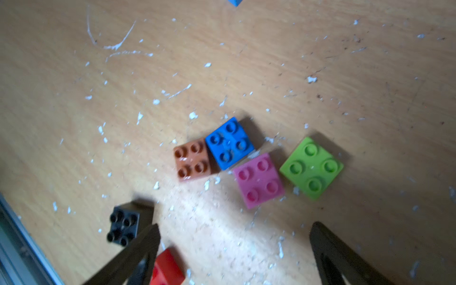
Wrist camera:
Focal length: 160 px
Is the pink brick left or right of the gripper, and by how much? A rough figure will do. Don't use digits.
Right by two centimetres
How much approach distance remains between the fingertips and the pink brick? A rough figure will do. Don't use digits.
Four centimetres
